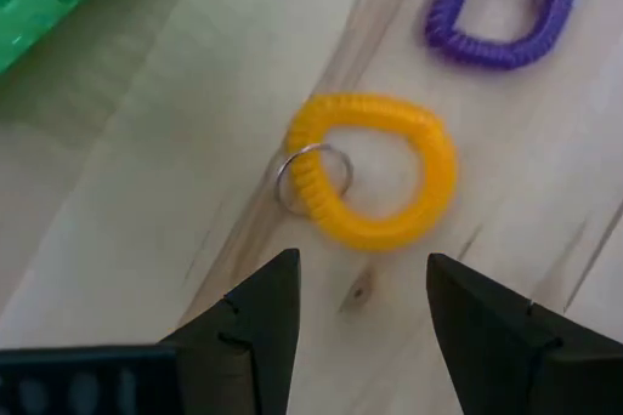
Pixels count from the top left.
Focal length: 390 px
Q1. is there a purple keychain here
(yes/no)
A1. yes

Q2. How should the TCP move vertically in its camera image, up or down, to point straight at the orange keychain at pixel (369, 169)?
A2. up

